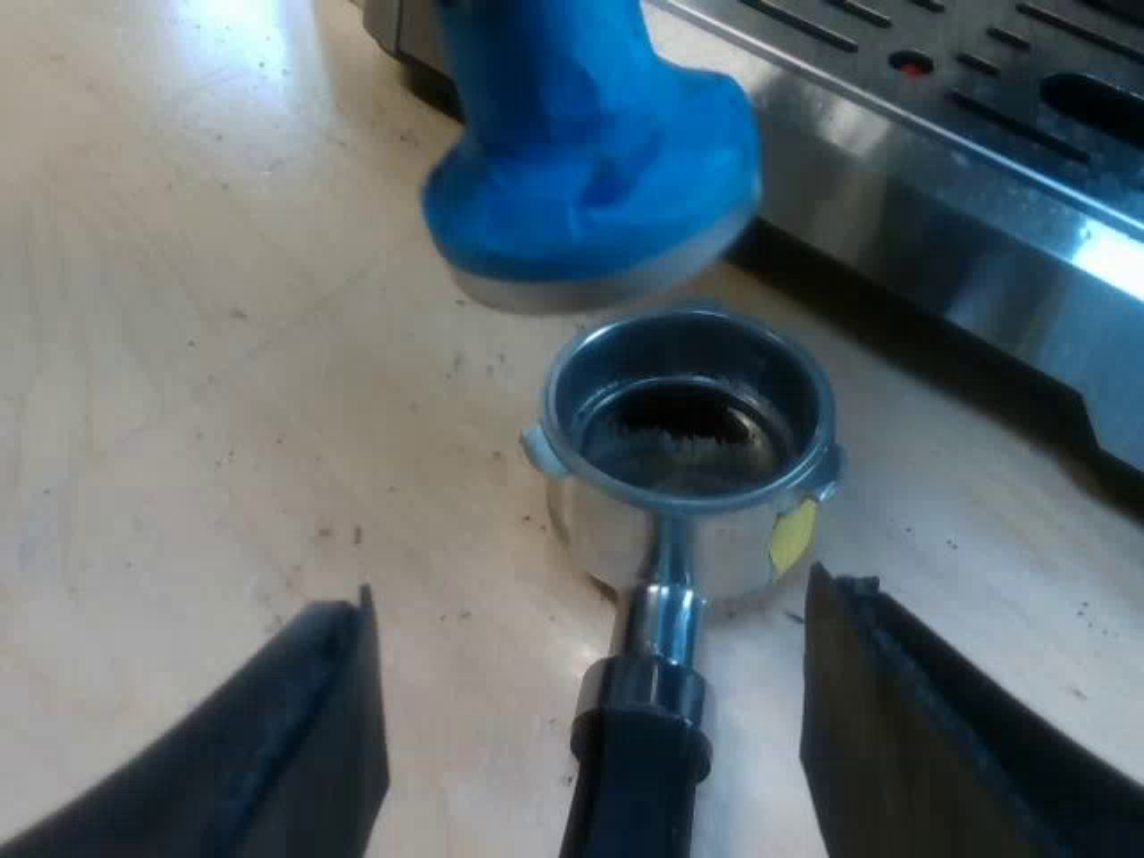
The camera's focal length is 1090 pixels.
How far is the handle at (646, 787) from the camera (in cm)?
18.8
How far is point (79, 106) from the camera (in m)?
0.34
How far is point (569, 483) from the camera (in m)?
0.21
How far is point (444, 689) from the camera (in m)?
0.22
